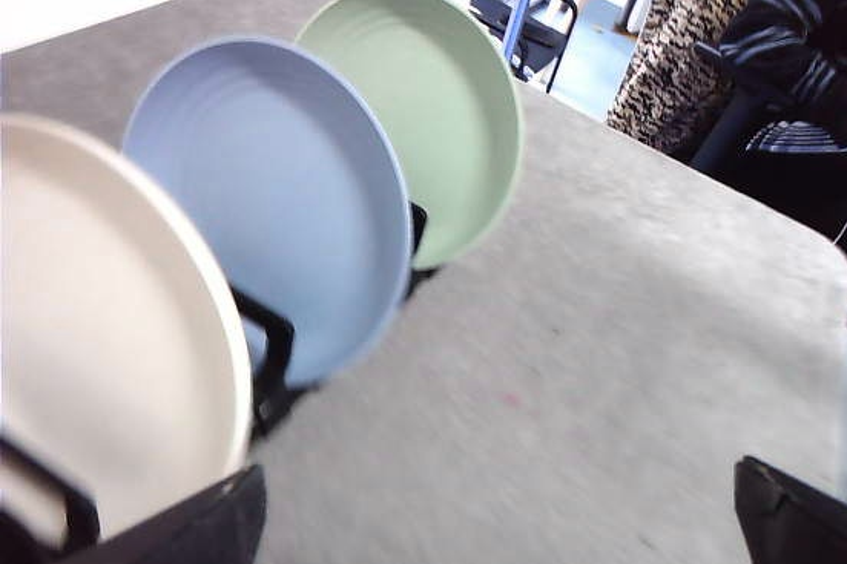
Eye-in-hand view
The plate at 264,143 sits 35.6 centimeters from the gripper's fingertips.
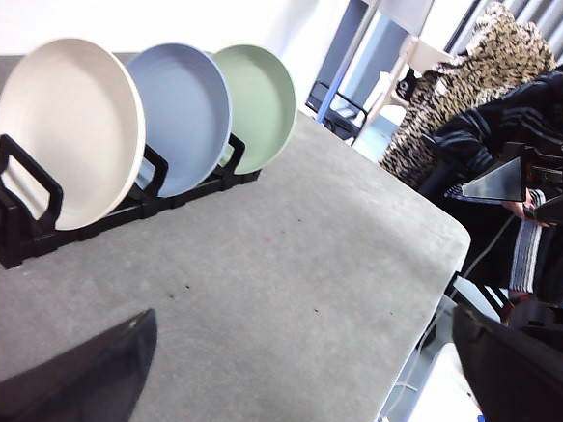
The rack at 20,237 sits 41.1 centimeters from the gripper's fingertips.
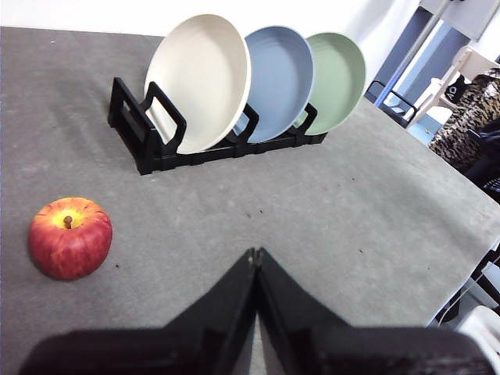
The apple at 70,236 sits 24.5 centimeters from the gripper's fingertips.
